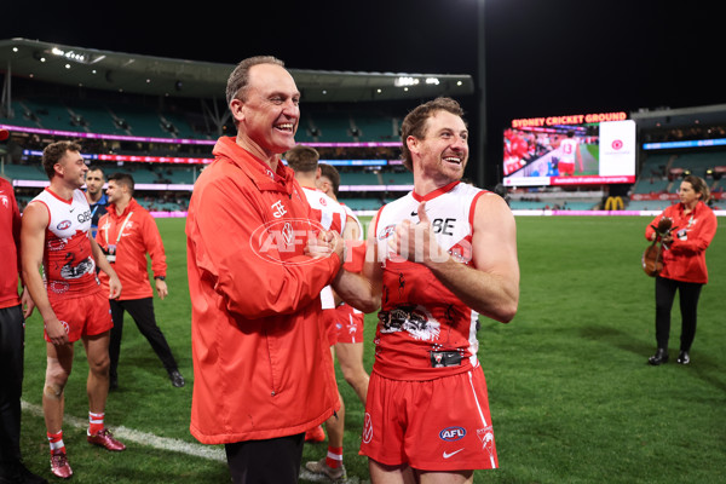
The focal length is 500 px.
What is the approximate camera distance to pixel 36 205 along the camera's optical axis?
12.0 ft

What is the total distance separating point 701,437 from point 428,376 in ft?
11.7

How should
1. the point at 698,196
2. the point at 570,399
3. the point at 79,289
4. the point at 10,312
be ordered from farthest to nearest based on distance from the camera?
the point at 698,196
the point at 570,399
the point at 79,289
the point at 10,312

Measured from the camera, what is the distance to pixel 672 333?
25.2 feet

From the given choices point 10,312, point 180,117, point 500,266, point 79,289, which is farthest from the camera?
point 180,117

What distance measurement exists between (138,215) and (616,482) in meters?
5.22

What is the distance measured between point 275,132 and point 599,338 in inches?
276

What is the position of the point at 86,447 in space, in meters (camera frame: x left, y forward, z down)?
(2.29, 4.12, 1.70)

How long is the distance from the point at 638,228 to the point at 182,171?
189 feet

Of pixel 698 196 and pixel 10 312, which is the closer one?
pixel 10 312

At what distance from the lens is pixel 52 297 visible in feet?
13.1

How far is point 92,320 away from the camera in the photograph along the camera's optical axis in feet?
13.3

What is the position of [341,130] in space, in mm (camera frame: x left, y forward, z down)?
(3122, 73562, -16500)

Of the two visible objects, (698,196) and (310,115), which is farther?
(310,115)

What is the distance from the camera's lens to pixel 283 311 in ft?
5.35

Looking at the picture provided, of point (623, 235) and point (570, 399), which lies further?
point (623, 235)

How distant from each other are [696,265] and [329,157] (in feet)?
227

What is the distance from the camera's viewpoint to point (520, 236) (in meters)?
23.7

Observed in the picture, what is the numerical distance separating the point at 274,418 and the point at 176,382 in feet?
14.1

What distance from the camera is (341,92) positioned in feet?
218

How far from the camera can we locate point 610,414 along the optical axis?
4.75m

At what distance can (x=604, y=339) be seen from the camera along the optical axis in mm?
7414

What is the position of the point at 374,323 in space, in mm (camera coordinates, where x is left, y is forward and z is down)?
(-207, 9000, 1473)
